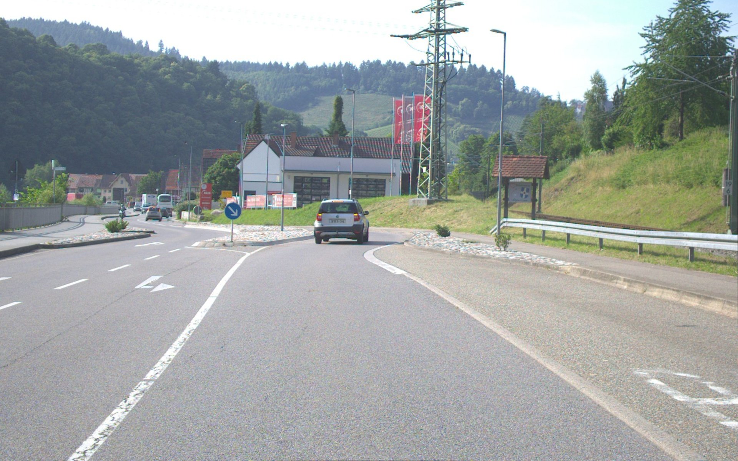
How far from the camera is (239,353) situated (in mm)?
12934

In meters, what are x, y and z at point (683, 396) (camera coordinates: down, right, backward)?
(1.30, 2.43, -10.07)

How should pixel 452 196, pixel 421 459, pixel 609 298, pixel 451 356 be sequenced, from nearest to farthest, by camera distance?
pixel 421 459 < pixel 451 356 < pixel 609 298 < pixel 452 196

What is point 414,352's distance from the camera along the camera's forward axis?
13065 mm

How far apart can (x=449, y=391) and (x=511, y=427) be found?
5.34ft

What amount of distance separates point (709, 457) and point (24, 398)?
5.07 m

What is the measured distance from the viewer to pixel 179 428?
8.79m

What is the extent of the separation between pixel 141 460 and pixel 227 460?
1.66ft

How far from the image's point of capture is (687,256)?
28.8 meters

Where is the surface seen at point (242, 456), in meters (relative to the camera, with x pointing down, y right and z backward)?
(1.37, -0.74, -7.88)

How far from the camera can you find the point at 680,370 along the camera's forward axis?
38.1 feet

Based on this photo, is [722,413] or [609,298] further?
[609,298]

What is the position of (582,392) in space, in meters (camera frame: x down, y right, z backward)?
(1.32, 1.71, -10.46)

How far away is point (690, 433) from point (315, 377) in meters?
3.69

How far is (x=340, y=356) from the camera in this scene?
12725mm

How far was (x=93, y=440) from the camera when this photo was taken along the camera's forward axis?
8246 mm

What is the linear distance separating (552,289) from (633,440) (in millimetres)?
13081

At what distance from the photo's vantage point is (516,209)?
57.7m

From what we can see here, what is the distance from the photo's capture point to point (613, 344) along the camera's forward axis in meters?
13.5

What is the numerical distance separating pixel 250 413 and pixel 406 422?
114 centimetres

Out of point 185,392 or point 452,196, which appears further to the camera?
point 452,196

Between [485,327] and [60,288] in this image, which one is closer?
[485,327]

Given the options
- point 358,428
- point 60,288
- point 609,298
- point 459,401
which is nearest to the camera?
point 358,428
